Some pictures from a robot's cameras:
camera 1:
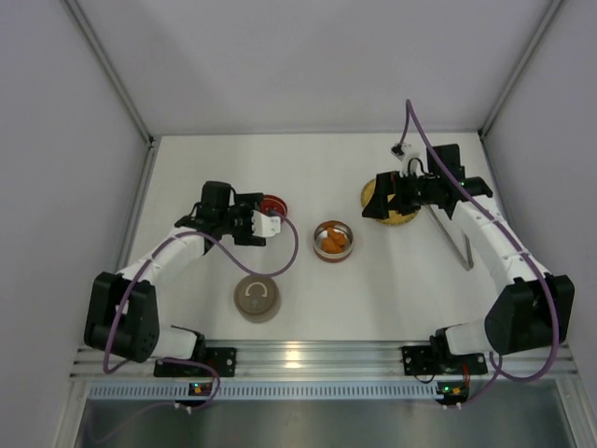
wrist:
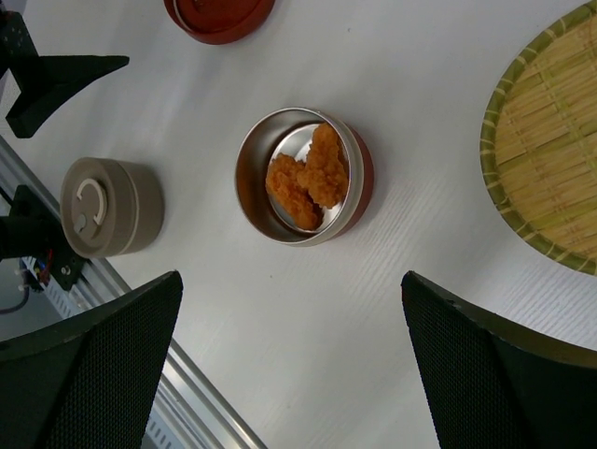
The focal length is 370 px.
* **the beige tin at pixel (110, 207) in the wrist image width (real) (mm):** 129
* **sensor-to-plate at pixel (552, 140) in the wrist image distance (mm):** 246
